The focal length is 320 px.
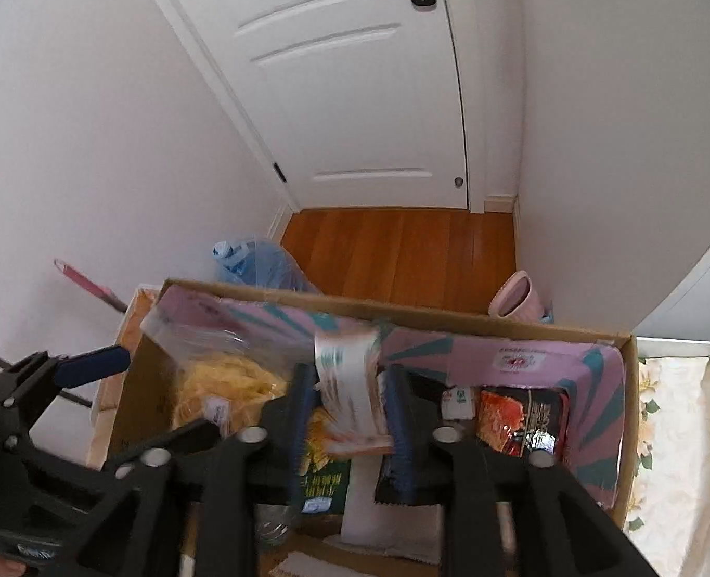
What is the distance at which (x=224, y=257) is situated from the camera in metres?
0.781

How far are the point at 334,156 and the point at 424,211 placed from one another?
16.87 inches

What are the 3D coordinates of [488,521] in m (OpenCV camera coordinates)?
(0.027, 0.046, 0.046)

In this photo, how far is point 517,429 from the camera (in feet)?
0.577

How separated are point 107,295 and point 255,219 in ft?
2.768

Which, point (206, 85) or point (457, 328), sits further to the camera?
point (206, 85)

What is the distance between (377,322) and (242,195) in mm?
1145

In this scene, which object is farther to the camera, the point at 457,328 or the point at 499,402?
the point at 499,402

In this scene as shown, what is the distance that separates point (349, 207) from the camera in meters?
1.384

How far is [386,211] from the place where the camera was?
1.323 meters

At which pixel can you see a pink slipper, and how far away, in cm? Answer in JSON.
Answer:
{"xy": [518, 296], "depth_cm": 54.8}

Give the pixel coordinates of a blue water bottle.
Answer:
[261,260]

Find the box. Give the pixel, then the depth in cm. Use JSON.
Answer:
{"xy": [475, 320], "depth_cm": 14.1}

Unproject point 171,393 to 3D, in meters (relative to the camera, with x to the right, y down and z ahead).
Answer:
(-0.149, 0.086, 0.220)

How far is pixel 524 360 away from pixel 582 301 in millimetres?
313

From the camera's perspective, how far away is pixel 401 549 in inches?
5.97

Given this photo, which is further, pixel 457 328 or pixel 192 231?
pixel 192 231

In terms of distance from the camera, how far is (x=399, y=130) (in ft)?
3.145

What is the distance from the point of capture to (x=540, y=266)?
683mm

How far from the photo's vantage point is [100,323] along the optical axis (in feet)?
2.081
